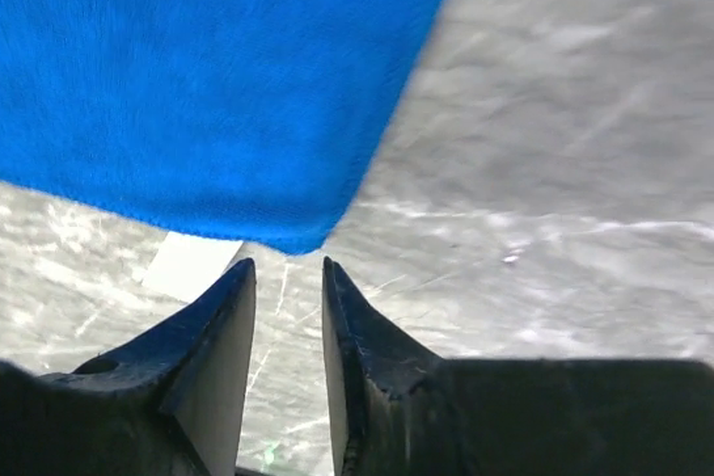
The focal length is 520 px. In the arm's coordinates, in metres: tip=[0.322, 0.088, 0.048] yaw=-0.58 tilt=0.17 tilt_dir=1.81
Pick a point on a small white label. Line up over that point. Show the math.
Small white label: at (187, 262)
Where the gripper would land: (303, 194)
Offset right in the picture ~ -0.048 m
Offset up in the picture ~ -0.046 m
Picture right, in the arm's axes = (cos(yaw), sin(yaw)) = (cos(-0.58), sin(-0.58)) = (0.836, -0.548)
Picture up, in the arm's axes = (-sin(yaw), cos(yaw)) = (0.548, 0.836)
Move = offset right * picture right + offset up * picture up = -0.048 * (0.836, -0.548) + (-0.046) * (0.548, 0.836) = (-0.065, -0.012) m
Goal = tip + move = (0.322, 0.088) + (-0.065, -0.012) = (0.257, 0.076) m
Distance to move = sqrt((-0.065)**2 + (-0.012)**2) = 0.066 m
Lined up already (within 0.02 m)? 0.066 >= 0.02, so no
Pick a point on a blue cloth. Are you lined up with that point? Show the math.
Blue cloth: at (180, 63)
Where the gripper would land: (303, 194)
Offset right in the picture ~ -0.033 m
Offset up in the picture ~ 0.047 m
Picture right, in the arm's axes = (cos(yaw), sin(yaw)) = (cos(-0.58), sin(-0.58)) = (0.836, -0.548)
Picture up, in the arm's axes = (-sin(yaw), cos(yaw)) = (0.548, 0.836)
Move = offset right * picture right + offset up * picture up = -0.033 * (0.836, -0.548) + 0.047 * (0.548, 0.836) = (-0.002, 0.057) m
Goal = tip + move = (0.322, 0.088) + (-0.002, 0.057) = (0.320, 0.145) m
Distance to move = sqrt((-0.002)**2 + 0.057**2) = 0.057 m
Lined up (within 0.02 m)? 0.057 >= 0.02, so no
